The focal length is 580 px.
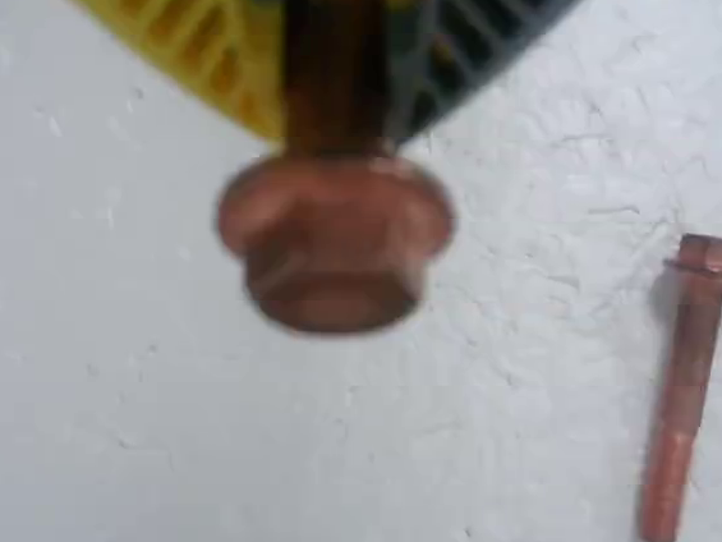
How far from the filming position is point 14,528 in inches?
11.45

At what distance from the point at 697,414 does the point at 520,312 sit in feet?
0.312

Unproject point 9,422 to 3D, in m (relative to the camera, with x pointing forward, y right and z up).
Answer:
(0.295, -0.178, -0.077)

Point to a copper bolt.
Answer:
[334,242]

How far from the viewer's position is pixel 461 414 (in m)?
0.296

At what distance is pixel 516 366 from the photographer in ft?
0.975

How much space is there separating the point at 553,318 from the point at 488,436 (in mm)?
68

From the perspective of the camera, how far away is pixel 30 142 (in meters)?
0.301

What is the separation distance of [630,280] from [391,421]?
0.140 meters

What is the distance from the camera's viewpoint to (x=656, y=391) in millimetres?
297

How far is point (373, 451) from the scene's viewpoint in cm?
29.5

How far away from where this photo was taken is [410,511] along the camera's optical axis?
294mm

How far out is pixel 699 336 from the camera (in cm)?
28.8

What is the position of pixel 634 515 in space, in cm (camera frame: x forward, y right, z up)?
(29.5, 13.5, -12.1)

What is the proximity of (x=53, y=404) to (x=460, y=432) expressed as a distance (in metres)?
0.206
